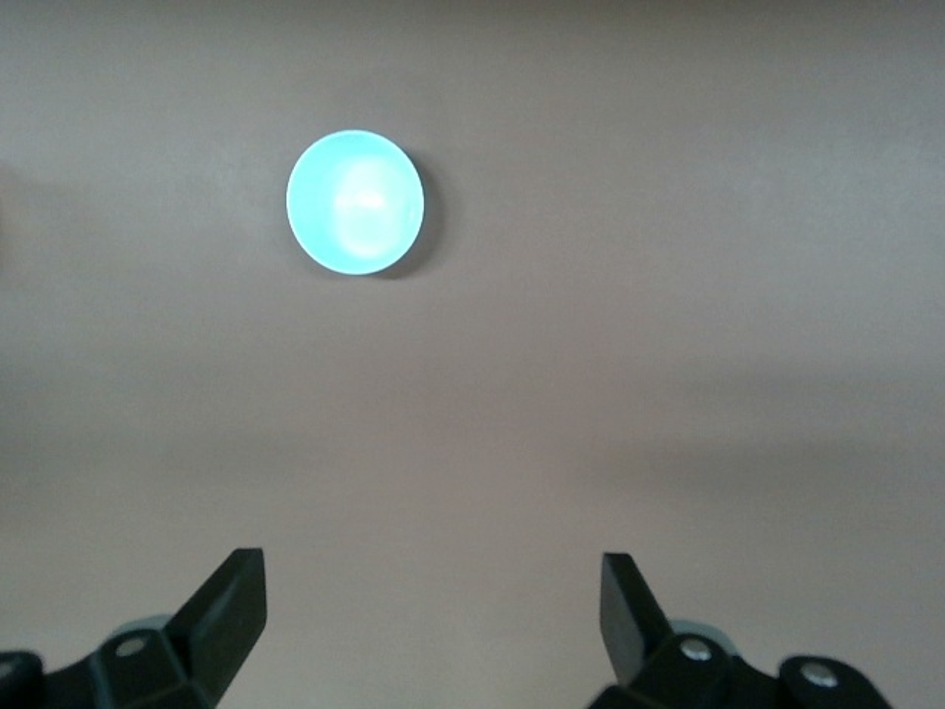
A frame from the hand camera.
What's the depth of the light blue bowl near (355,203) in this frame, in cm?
Close to 52.6 centimeters.

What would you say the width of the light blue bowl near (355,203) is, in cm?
I'd put it at 12.0 centimeters.

